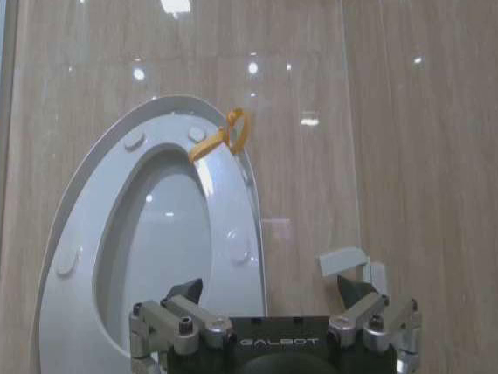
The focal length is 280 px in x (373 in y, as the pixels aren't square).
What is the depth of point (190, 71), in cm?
90.5
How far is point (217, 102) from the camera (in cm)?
88.8
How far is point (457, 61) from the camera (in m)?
0.43
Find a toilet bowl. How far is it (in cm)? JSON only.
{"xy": [149, 221], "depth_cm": 56.8}
